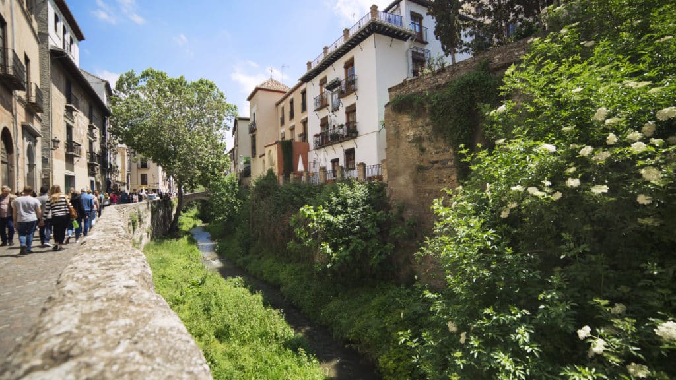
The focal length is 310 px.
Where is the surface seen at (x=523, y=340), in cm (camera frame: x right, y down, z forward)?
(197, 161, 327)

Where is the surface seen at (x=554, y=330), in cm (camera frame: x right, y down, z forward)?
(239, 155, 338)

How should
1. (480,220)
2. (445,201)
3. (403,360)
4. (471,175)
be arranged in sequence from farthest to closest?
(445,201) > (403,360) > (471,175) > (480,220)

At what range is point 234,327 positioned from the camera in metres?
8.85

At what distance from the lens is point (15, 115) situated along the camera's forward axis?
32.8 feet

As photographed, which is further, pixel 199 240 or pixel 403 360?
pixel 199 240

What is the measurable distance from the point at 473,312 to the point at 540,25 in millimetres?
11187

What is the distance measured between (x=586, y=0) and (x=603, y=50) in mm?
1225

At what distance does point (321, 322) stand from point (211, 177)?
15.1m

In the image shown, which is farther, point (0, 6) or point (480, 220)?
point (0, 6)

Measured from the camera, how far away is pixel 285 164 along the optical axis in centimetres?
2238

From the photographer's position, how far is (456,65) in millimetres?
8883

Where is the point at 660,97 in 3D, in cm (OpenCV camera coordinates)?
(315, -90, 299)

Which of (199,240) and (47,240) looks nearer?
(47,240)

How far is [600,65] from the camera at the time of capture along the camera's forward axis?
4168 millimetres

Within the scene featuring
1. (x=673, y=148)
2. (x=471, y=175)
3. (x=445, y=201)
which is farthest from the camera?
(x=445, y=201)

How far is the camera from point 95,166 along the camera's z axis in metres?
20.9

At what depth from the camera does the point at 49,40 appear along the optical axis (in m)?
15.0

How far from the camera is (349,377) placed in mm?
7727

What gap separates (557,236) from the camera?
3918mm

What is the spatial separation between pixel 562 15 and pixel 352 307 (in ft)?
29.6

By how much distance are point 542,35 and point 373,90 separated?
10846 mm

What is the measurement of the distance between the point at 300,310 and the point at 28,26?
573 inches
